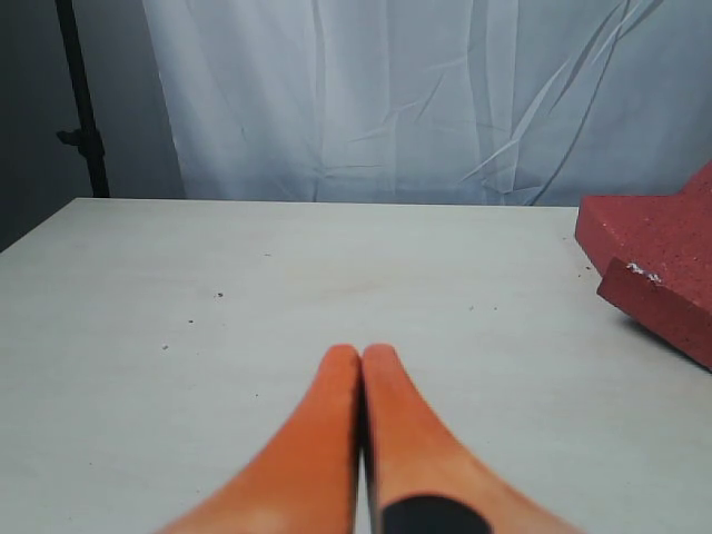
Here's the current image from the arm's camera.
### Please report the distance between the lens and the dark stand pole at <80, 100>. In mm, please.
The depth of the dark stand pole at <80, 100> is 710 mm.

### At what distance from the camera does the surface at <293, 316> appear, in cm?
The surface at <293, 316> is at a depth of 47.7 cm.

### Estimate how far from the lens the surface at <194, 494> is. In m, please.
The distance from the camera to the surface at <194, 494> is 0.320 m.

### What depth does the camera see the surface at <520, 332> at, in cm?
From where the picture was taken, the surface at <520, 332> is about 45.3 cm away.

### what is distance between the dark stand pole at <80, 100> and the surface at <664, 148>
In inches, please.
The dark stand pole at <80, 100> and the surface at <664, 148> sit about 28.9 in from each other.

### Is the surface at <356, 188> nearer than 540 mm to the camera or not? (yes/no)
no

